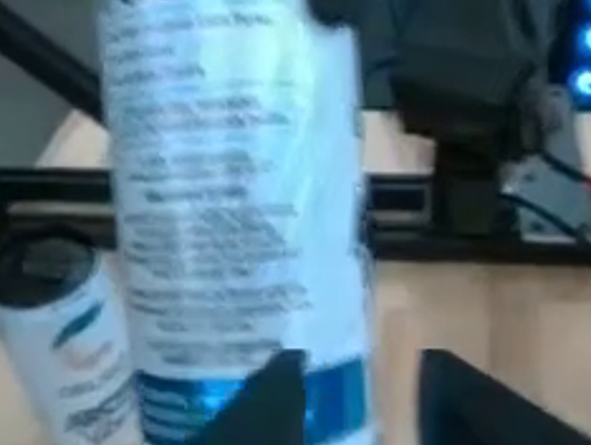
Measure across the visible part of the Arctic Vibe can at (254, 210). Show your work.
True size ≈ 5.3 cm
Edges: (117, 223), (359, 201)
Size in the image = sqrt((359 - 117)^2 + (223 - 201)^2) = 243 px
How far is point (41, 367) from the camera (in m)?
0.369
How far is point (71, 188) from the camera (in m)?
0.642
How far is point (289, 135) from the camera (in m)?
0.166
